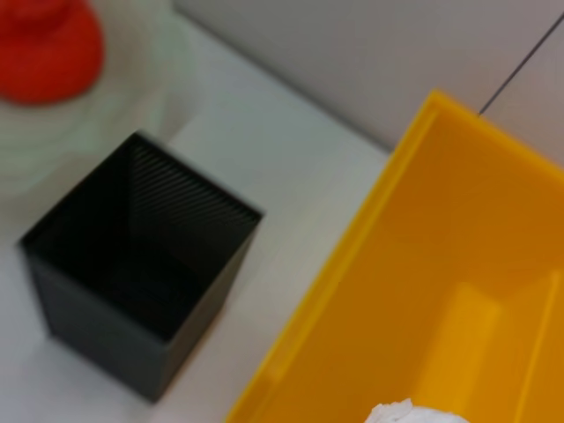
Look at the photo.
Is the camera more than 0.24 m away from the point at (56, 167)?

yes

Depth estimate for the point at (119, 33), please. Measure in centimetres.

It's 37.9 cm away.

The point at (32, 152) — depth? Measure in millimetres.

Maybe 346 mm.

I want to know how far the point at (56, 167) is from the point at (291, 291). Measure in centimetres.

It's about 17.0 cm.

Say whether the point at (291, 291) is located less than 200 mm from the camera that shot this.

no

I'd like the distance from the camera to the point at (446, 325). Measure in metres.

The depth is 0.357 m.

